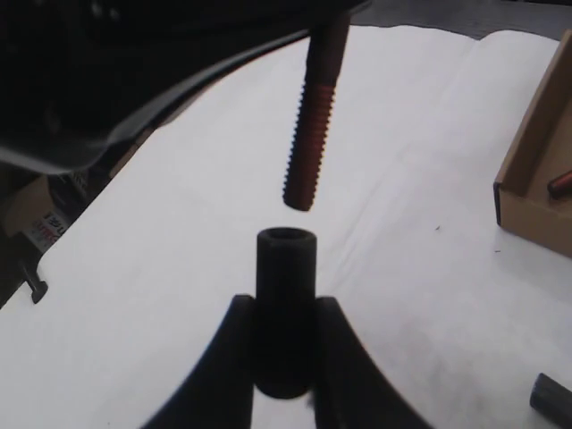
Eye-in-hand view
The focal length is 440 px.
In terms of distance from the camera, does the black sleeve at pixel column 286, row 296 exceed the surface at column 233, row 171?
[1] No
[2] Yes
1
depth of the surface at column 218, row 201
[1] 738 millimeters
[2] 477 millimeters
2
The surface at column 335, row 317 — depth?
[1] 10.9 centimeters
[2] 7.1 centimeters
1
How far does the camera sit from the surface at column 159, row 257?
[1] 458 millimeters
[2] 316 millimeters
1
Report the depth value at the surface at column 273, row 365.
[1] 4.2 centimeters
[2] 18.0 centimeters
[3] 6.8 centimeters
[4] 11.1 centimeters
4
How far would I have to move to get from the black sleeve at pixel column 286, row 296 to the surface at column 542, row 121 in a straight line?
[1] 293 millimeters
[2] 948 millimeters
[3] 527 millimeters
1
